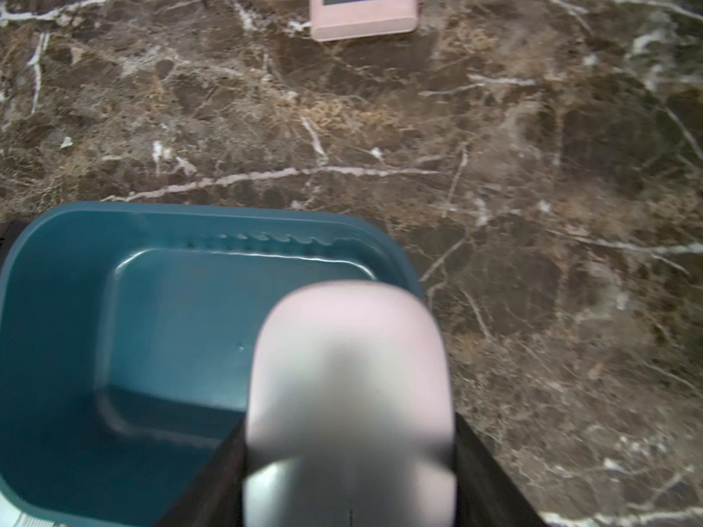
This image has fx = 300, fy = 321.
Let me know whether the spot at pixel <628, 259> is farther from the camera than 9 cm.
yes

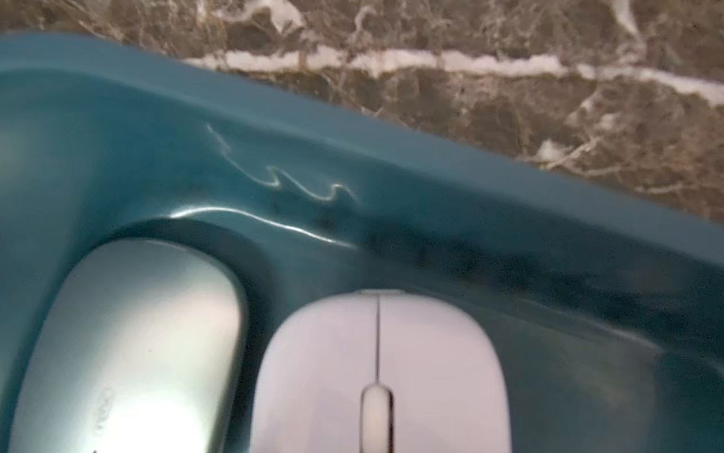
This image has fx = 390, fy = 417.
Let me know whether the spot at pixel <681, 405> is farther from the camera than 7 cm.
yes

